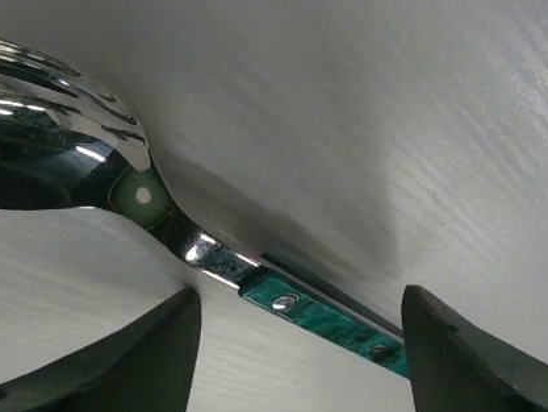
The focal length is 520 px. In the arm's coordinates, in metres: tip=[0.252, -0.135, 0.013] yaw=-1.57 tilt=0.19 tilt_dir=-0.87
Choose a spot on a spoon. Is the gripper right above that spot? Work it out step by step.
Spoon: pixel (9, 141)
Spot straight below the gripper: (298, 294)
Gap right in the picture ≈ -0.056 m
Gap up in the picture ≈ 0.061 m
Picture right, in the arm's axes = (cos(yaw), sin(yaw)) = (cos(-1.57), sin(-1.57)) = (0.001, -1.000)
Picture up, in the arm's axes = (-sin(yaw), cos(yaw)) = (1.000, 0.001)
Move = gap right × picture right + gap up × picture up = -0.056 × (0.001, -1.000) + 0.061 × (1.000, 0.001) = (0.061, 0.056) m
Target = tip + move = (0.252, -0.135) + (0.061, 0.056) = (0.313, -0.079) m
Distance to move = √(0.061² + 0.056²) = 0.083 m
Lined up (within 0.02 m)? 0.083 ≥ 0.02, so no
